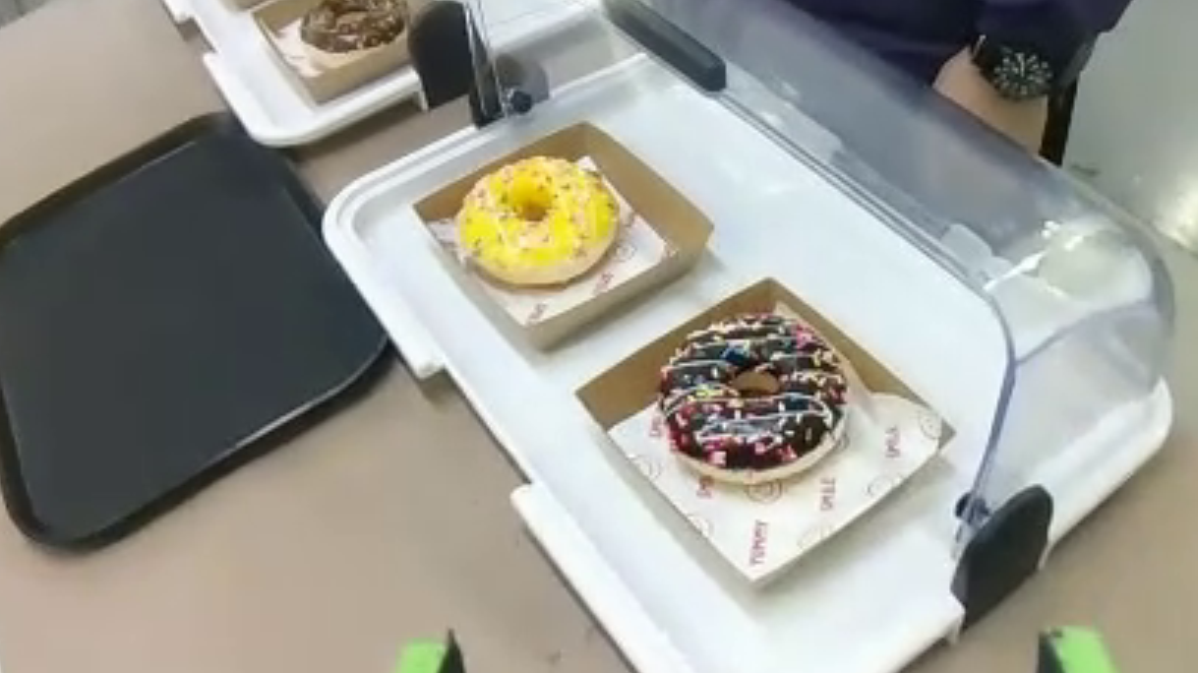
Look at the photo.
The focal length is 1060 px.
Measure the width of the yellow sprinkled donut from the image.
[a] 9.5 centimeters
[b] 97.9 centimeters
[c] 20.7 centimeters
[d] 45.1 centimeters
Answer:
[a] 9.5 centimeters
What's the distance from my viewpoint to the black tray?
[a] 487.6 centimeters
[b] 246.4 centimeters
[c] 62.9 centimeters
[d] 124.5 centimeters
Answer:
[c] 62.9 centimeters
